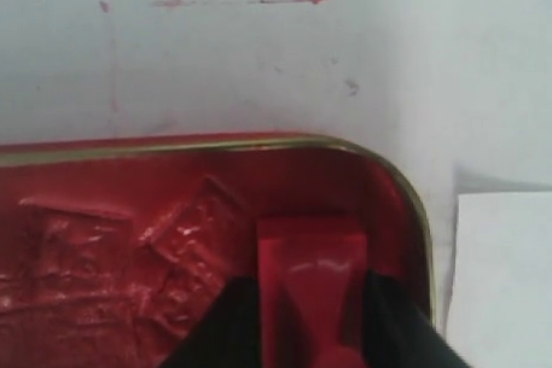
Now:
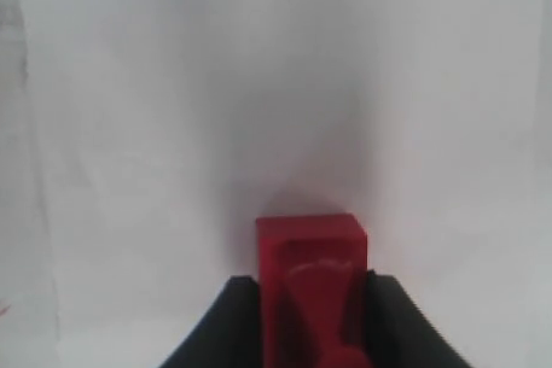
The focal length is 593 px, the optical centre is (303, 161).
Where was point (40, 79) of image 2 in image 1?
[470, 285]
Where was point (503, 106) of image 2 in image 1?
out of view
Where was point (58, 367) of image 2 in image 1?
out of view
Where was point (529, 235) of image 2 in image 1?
out of view
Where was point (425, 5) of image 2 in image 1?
out of view
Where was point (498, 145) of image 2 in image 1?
out of view
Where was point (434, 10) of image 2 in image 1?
out of view
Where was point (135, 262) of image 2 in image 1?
out of view
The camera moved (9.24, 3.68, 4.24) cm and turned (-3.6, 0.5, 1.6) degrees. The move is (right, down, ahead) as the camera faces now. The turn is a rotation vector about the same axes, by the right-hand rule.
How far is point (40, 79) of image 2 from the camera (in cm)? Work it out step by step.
Same point in image 1: (470, 285)
Lens distortion: small
Corrected for the turn = (470, 285) rotated by (3.6, -0.5, -1.6) degrees = (465, 242)
Disparity in x = 465 - 40 = 425 px
Pixels from centre = 465 - 303 = 162 px
Depth = (focal length · move right - pixels from centre · move ahead) / disparity = (593 · 9.24 - 162 · 4.24) / 425 = (5479.32 - 686.88) / 425 = 4792.44 / 425 = 11.3 cm
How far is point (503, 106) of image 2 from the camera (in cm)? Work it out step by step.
Same point in image 1: out of view, so can't triangulate
Depth by eye ≈ 12.7 cm
